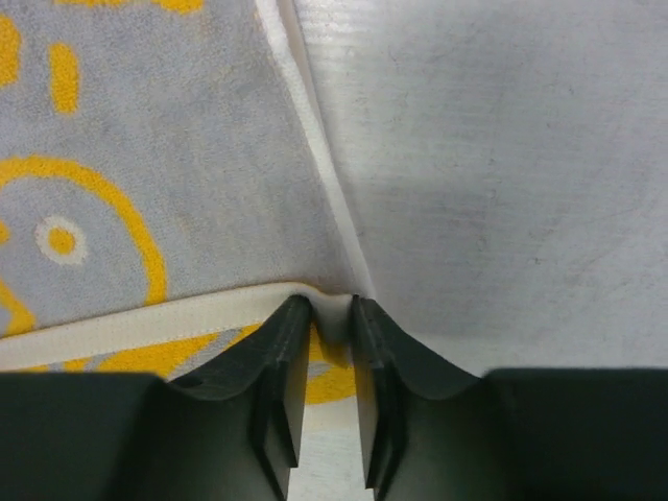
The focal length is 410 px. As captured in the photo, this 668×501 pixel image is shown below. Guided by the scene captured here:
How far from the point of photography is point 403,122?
0.130m

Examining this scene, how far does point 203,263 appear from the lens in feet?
0.511

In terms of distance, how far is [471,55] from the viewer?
12.1cm

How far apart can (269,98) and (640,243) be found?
13.3 cm

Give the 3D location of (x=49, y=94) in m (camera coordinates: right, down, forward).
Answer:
(-0.095, -0.052, 0.137)

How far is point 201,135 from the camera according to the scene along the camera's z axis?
0.138m

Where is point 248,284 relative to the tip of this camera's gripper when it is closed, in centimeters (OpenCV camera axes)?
(-2.9, -0.5, 0.9)

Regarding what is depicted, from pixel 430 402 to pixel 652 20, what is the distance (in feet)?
0.415

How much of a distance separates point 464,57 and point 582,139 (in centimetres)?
4.5

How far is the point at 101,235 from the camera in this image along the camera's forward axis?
156 mm

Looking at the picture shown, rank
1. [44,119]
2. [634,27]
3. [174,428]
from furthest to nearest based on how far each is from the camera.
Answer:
[44,119] → [634,27] → [174,428]

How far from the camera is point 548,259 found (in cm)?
14.3

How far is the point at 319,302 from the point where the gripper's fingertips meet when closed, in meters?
0.003

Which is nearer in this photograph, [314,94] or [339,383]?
[314,94]

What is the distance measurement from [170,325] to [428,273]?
104 mm

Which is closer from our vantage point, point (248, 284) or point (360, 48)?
point (360, 48)

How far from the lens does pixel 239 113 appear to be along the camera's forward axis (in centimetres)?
13.4

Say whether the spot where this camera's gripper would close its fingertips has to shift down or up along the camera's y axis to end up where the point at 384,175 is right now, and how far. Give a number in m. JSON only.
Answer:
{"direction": "up", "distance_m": 0.043}

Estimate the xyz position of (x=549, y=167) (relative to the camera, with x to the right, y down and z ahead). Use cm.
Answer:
(7.0, -2.6, 13.1)

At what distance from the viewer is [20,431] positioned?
0.030m

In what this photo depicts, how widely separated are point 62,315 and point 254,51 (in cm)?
13.2

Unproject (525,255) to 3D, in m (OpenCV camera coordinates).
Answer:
(0.068, 0.002, 0.143)

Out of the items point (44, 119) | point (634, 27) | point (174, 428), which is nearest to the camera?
point (174, 428)

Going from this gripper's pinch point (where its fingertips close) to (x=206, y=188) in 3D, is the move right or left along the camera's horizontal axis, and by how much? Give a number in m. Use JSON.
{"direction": "left", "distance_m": 0.042}

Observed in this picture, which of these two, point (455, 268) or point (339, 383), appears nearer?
point (455, 268)

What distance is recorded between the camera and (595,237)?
0.453ft

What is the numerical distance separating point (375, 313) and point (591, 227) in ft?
0.263
